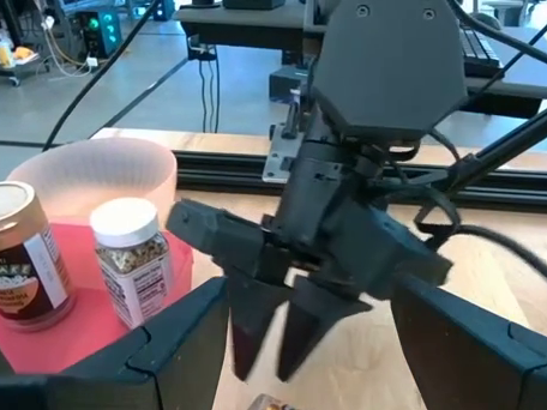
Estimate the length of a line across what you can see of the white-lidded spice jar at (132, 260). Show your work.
Physical size: about 4.8 cm
Endpoints: (102, 270), (169, 249)
Size in the image = sqrt((169 - 102)^2 + (270 - 249)^2) = 70 px
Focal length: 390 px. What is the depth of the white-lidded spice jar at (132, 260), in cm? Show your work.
Distance = focal length * physical size / size in the image = 390 * 4.8 / 70 = 26.7 cm
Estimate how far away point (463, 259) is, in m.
0.40
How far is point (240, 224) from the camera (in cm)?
19.9
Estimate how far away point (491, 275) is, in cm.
37.6
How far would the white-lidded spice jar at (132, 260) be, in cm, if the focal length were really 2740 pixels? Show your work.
Distance = focal length * physical size / size in the image = 2740 * 4.8 / 70 = 187.9 cm
